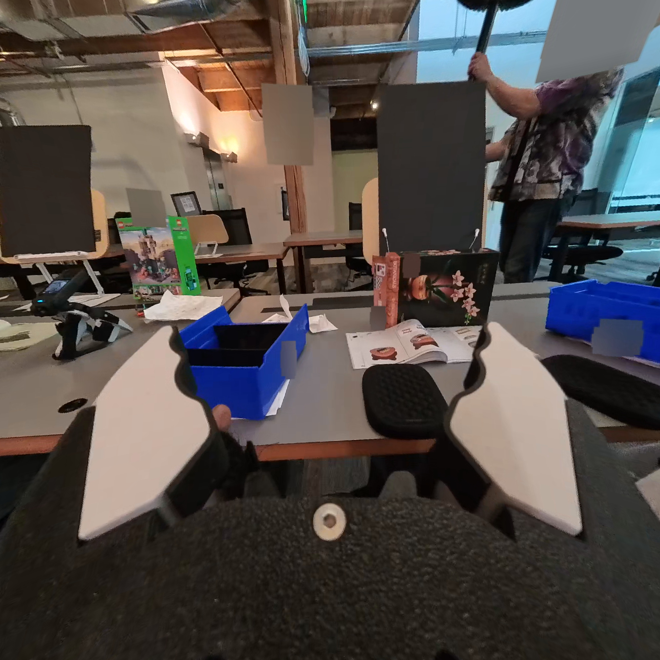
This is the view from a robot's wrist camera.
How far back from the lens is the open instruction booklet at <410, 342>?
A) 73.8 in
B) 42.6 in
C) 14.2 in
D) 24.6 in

D

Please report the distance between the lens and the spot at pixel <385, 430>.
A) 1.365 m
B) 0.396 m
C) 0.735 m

B

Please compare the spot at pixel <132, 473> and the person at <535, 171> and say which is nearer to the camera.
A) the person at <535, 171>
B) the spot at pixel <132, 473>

B

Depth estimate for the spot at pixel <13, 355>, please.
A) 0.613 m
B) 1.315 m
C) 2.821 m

A

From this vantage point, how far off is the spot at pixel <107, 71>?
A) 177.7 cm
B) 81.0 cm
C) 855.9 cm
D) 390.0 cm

D

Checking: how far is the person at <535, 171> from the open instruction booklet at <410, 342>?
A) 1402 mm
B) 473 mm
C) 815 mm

A

